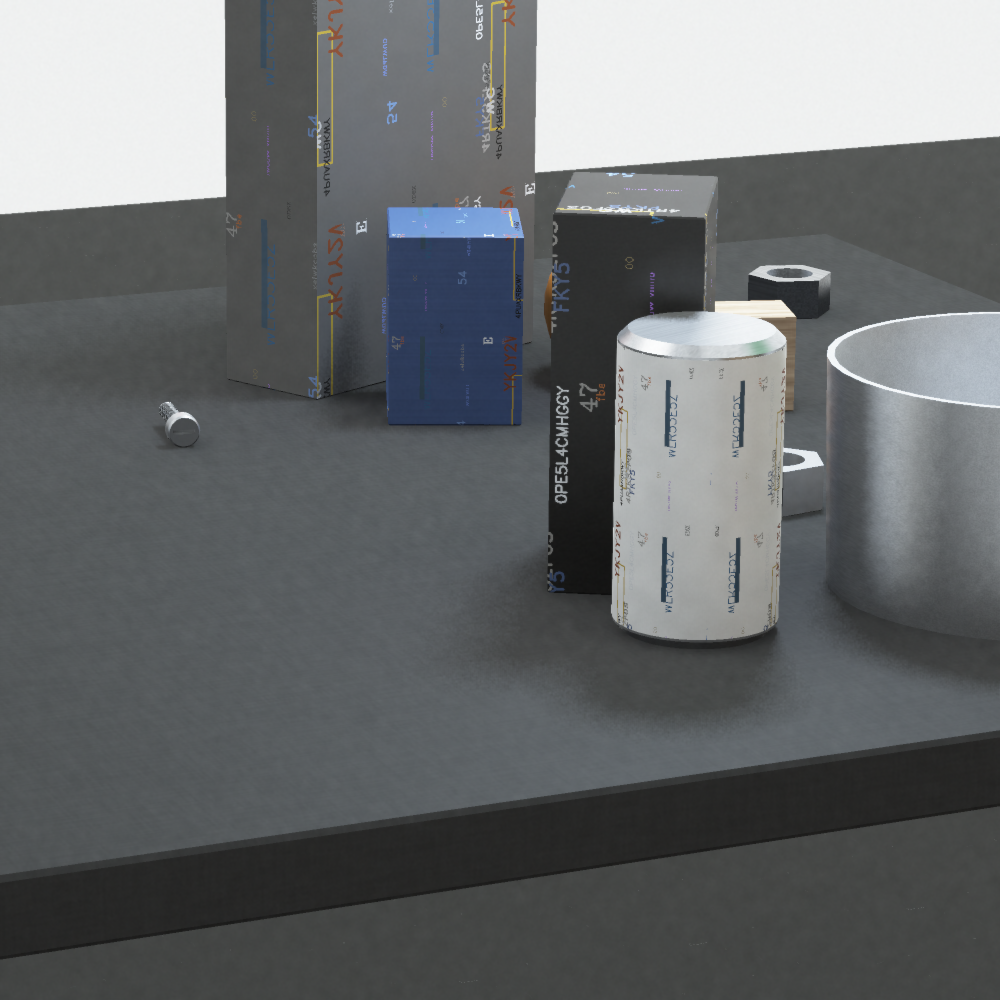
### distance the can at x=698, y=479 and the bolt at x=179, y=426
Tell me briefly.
Best guess: 1.2ft.

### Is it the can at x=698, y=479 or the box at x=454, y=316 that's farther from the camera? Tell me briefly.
My answer is the box.

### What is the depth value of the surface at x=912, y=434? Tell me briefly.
About 5.4ft.

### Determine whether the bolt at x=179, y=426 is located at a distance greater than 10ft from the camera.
nope

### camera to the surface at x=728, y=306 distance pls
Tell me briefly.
Close to 6.6ft.

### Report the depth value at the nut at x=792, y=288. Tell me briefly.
Somewhere near 7.1ft.

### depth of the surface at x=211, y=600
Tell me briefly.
5.5ft or so.

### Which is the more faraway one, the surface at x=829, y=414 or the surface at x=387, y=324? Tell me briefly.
The surface at x=387, y=324, it's more distant.

